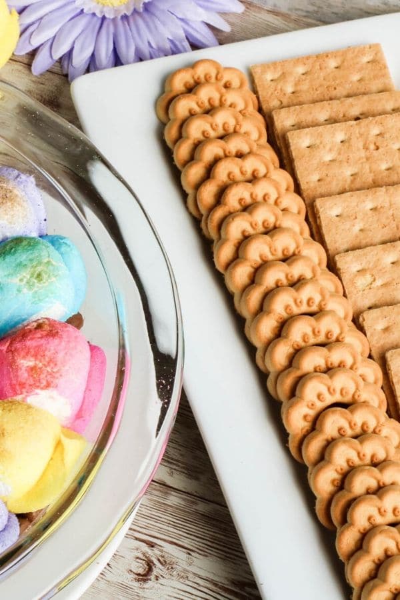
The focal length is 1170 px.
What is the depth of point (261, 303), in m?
0.532
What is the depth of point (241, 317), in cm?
54.8
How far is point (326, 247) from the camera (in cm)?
55.7
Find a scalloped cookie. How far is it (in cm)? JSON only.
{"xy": [325, 365], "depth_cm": 52.2}
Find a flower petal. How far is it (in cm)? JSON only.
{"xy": [85, 43], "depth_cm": 59.1}
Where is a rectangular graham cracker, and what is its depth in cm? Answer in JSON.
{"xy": [321, 77], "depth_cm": 58.5}
